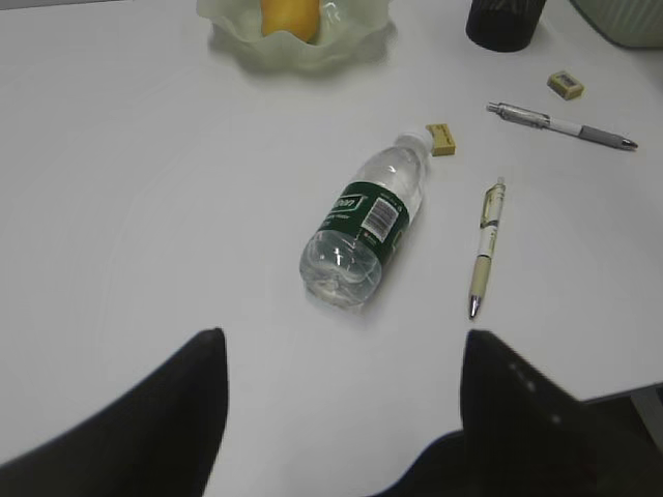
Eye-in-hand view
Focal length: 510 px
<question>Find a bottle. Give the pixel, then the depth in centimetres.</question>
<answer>(362, 228), 35.6 cm</answer>
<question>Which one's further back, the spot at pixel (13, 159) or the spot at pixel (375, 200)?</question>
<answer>spot at pixel (13, 159)</answer>
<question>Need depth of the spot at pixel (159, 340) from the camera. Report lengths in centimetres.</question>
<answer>36.1</answer>
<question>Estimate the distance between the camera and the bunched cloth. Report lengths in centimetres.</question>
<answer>Not found.</answer>
